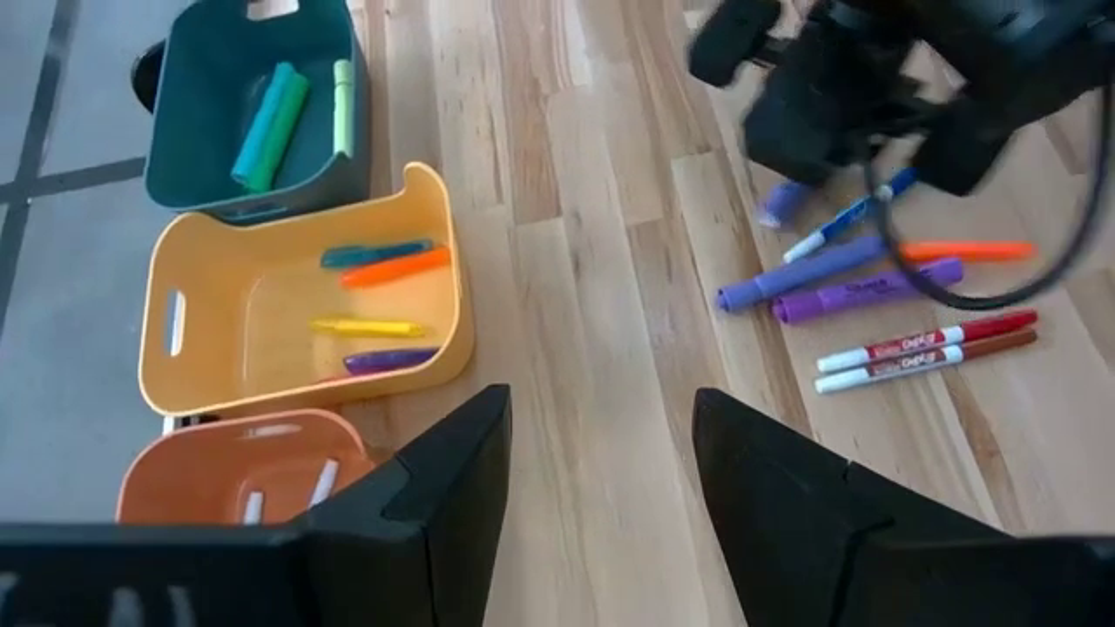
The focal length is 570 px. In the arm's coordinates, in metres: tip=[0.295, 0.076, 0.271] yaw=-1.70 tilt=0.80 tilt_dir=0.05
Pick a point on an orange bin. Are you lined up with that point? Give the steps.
Orange bin: pixel (237, 359)
Spot straight below the gripper: (659, 528)
Offset right in the picture ≈ -0.298 m
Offset up in the picture ≈ 0.121 m
Picture right, in the arm's axes = (cos(yaw), sin(yaw)) = (cos(-1.70), sin(-1.70)) = (-0.129, -0.992)
Picture up, in the arm's axes = (-sin(yaw), cos(yaw)) = (0.992, -0.129)
Move = offset right × picture right + offset up × picture up = -0.298 × (-0.129, -0.992) + 0.121 × (0.992, -0.129) = (0.158, 0.280) m
Goal = tip + move = (0.295, 0.076) + (0.158, 0.280) = (0.453, 0.356) m
Length of the move = √(0.158² + 0.280²) = 0.322 m
Lined up (within 0.02 m)? 0.322 ≥ 0.02, so no
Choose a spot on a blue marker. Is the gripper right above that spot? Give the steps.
Blue marker: pixel (849, 216)
Spot straight below the gripper: (659, 528)
Offset right in the picture ≈ 0.149 m
Offset up in the picture ≈ 0.204 m
Picture right, in the arm's axes = (cos(yaw), sin(yaw)) = (cos(-1.70), sin(-1.70)) = (-0.129, -0.992)
Picture up, in the arm's axes = (-sin(yaw), cos(yaw)) = (0.992, -0.129)
Move = offset right × picture right + offset up × picture up = 0.149 × (-0.129, -0.992) + 0.204 × (0.992, -0.129) = (0.183, -0.174) m
Goal = tip + move = (0.295, 0.076) + (0.183, -0.174) = (0.478, -0.098) m
Length of the move = √(0.183² + (-0.174)²) = 0.253 m
Lined up (within 0.02 m)? 0.253 ≥ 0.02, so no
